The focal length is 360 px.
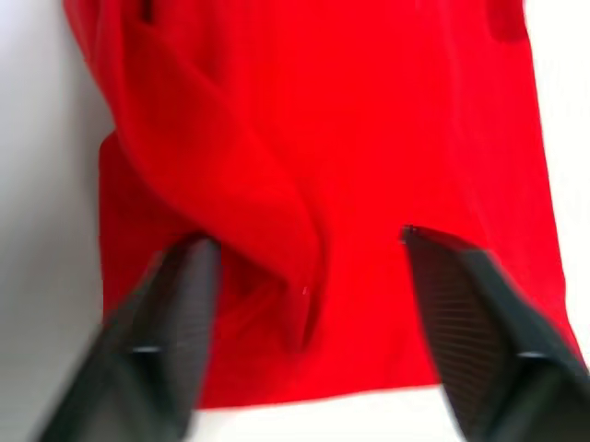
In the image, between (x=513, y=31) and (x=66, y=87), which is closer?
(x=66, y=87)

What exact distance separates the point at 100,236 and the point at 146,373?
57mm

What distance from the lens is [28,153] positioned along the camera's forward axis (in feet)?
0.333

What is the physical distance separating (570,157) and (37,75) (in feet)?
0.895

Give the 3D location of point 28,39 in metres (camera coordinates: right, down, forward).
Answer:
(-0.077, -0.052, 0.103)

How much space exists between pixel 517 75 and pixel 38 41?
0.236m

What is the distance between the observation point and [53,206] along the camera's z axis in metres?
0.101

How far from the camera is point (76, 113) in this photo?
0.346 ft

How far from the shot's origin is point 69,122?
105 mm

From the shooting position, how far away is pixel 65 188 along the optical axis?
0.102 metres

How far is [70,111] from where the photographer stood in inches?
4.14

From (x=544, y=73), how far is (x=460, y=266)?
22.7 centimetres

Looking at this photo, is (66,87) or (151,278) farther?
(66,87)

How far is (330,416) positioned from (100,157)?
106mm

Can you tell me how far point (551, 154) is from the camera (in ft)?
0.701

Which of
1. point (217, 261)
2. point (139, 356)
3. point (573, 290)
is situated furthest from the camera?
point (573, 290)

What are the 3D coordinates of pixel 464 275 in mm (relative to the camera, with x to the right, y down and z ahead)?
(32, 11, 68)

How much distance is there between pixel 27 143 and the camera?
10.2 cm

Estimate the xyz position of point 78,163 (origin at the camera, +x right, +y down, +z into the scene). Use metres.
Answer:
(-0.063, -0.016, 0.104)

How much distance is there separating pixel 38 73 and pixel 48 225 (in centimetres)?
4.5

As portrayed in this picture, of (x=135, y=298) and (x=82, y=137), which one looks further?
(x=82, y=137)

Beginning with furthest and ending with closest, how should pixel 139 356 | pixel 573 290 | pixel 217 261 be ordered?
pixel 573 290 > pixel 217 261 > pixel 139 356

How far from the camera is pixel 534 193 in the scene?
204mm
